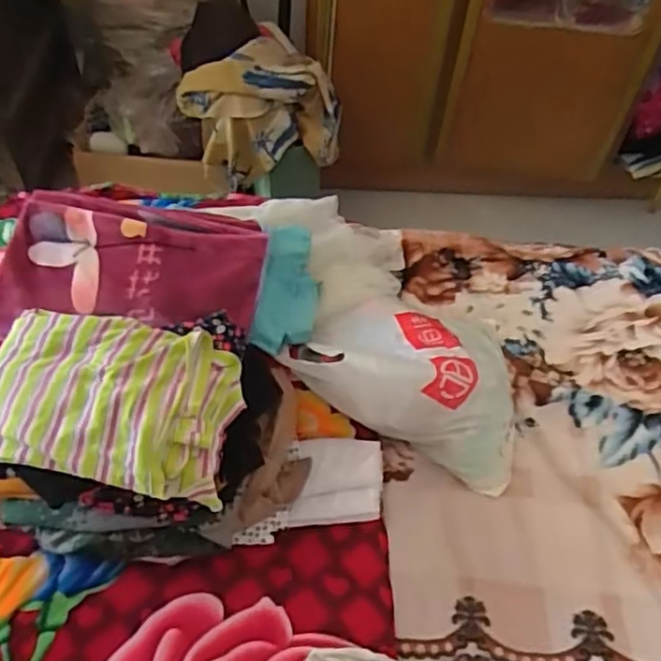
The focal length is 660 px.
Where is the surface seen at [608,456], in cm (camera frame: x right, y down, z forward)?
(38.9, 17.4, 95.0)

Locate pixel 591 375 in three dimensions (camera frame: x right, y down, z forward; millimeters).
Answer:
(396, 66, 1019)

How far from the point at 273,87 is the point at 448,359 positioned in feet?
2.991

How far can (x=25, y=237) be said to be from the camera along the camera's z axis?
90.0 cm

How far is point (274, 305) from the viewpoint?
893 millimetres

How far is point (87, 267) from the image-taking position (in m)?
0.859

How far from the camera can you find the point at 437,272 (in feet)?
3.685

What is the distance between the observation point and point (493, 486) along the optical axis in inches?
36.10

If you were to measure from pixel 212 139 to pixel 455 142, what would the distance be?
27.27 inches

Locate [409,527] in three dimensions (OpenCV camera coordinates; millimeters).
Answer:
(104, 255, 893)

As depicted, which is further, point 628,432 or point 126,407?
point 628,432

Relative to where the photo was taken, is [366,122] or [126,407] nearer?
[126,407]

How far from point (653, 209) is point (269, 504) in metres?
1.477

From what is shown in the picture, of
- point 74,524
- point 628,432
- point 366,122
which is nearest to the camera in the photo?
point 74,524

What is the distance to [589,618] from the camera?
838 millimetres

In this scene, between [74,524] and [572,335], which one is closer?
[74,524]

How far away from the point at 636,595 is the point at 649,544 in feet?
0.235

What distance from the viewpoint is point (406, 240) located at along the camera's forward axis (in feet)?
3.775

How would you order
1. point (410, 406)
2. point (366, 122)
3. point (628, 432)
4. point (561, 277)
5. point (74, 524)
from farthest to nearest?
point (366, 122) > point (561, 277) > point (628, 432) > point (410, 406) > point (74, 524)

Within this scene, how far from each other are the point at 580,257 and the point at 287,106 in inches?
28.85

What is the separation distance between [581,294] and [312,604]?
653 mm

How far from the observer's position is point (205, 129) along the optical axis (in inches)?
59.60

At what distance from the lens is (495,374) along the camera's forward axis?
0.928m
